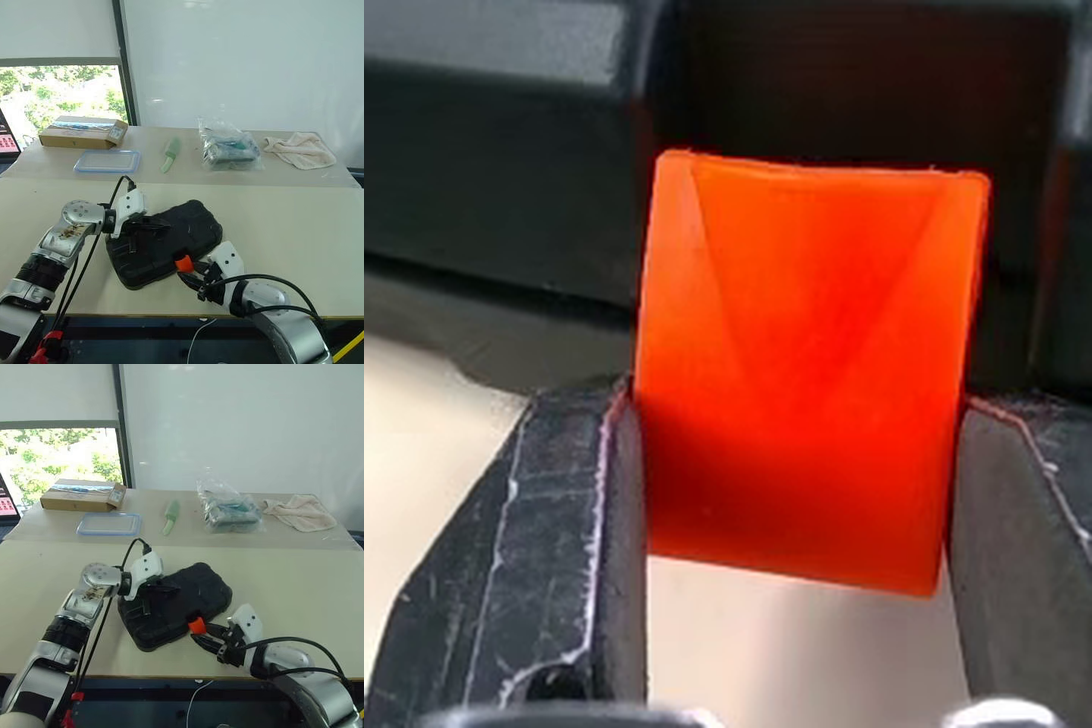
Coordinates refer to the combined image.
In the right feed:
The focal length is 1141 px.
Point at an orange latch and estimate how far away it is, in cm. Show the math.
Position in the image: (813, 366)
Endpoints: (773, 572), (825, 167)
Span in the image = sqrt((825 - 773)**2 + (572 - 167)**2) = 408 px
Physical span ~ 3.7 cm
Depth = focal length * physical span / span in the image = 1141 * 3.7 / 408 = 10.3 cm
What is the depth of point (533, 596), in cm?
6.9
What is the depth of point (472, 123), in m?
0.114
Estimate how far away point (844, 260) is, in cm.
10.0
